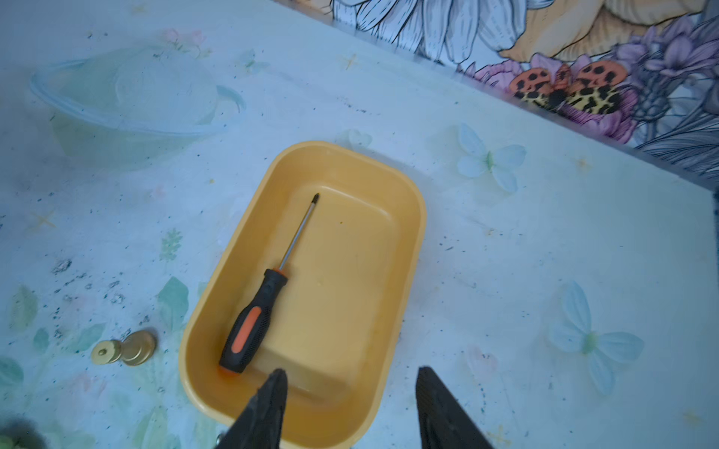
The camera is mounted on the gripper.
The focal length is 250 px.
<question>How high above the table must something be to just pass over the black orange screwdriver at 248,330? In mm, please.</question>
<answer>~34 millimetres.</answer>
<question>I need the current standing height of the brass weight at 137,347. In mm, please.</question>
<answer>~45 millimetres.</answer>
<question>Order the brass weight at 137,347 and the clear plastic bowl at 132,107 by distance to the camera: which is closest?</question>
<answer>The brass weight.</answer>
